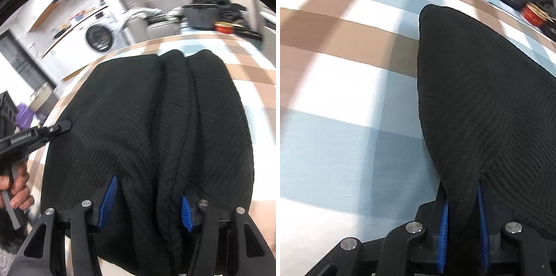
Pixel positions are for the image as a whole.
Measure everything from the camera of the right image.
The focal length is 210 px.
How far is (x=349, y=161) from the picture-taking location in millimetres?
155

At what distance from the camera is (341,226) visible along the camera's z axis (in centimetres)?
13.1

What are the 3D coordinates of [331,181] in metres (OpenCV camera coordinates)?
(-0.063, 0.031, 0.143)

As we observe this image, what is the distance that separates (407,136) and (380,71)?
7.4 centimetres

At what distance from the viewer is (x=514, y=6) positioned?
82.4 cm

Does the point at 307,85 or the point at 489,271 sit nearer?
the point at 489,271

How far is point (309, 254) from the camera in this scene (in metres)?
0.112

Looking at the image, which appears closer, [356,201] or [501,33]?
[356,201]

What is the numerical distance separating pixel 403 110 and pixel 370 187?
7.8 cm

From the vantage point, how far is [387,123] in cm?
18.3

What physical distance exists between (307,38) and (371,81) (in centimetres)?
9.6

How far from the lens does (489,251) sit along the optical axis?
64mm

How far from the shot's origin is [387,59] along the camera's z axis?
0.219 m

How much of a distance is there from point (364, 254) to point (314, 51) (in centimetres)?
19.6

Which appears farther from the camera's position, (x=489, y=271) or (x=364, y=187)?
(x=364, y=187)

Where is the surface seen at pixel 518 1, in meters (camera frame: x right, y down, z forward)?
(0.449, -0.671, 0.799)

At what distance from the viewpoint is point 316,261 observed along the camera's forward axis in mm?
112
